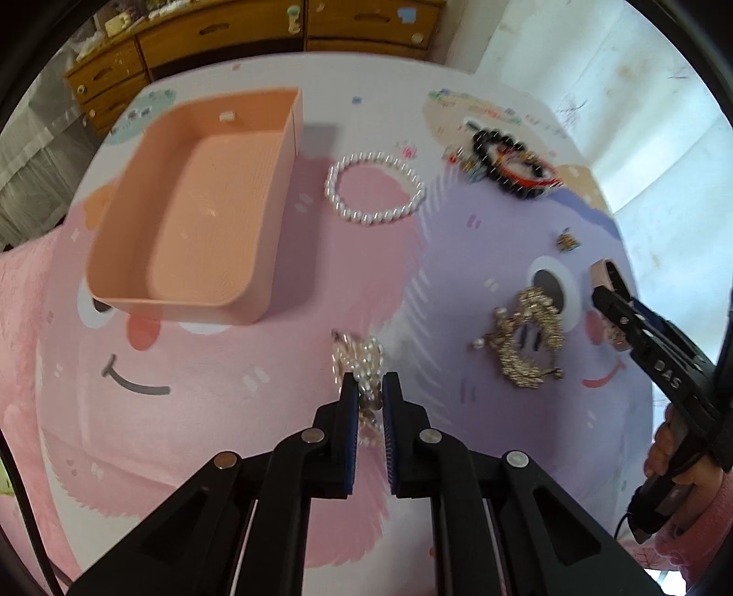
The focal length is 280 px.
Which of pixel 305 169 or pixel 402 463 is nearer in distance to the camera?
pixel 402 463

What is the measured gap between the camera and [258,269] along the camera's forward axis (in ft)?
0.43

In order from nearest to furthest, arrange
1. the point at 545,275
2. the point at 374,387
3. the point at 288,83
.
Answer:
1. the point at 374,387
2. the point at 545,275
3. the point at 288,83

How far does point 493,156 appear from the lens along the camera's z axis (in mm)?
230

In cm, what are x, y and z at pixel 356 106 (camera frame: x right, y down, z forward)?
(-0.9, -20.3, 22.6)

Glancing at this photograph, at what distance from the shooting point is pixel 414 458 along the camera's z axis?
0.07m

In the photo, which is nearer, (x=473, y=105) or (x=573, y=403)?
(x=573, y=403)

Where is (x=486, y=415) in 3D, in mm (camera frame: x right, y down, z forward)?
(79, 67, 162)

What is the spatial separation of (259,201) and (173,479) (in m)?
0.20

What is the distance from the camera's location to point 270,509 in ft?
0.15

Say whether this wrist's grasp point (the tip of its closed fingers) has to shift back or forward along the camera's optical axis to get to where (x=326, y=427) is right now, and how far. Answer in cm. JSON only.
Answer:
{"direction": "back", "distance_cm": 4.9}

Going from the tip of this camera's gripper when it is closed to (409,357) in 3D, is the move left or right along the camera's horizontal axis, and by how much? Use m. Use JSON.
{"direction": "right", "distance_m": 0.027}

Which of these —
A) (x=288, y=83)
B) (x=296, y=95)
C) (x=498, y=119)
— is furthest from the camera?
(x=498, y=119)

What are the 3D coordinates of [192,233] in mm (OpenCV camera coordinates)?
(-123, -55, 168)

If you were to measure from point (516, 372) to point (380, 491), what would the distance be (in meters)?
0.12

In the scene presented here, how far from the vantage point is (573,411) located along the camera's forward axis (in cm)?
17.0

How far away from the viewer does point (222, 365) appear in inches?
5.94

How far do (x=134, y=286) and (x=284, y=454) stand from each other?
0.17 meters

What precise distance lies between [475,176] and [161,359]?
0.28m

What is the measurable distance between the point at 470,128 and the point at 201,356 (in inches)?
12.58

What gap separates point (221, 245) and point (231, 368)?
0.08 m

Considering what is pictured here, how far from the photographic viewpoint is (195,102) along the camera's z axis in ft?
0.50

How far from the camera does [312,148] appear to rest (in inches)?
7.96

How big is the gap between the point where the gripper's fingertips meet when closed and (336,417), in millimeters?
46

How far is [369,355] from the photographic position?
13.2 cm

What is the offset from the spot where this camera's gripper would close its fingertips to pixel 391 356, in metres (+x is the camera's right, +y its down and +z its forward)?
(0.016, -0.008, 0.034)

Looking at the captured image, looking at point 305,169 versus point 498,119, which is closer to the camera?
point 305,169
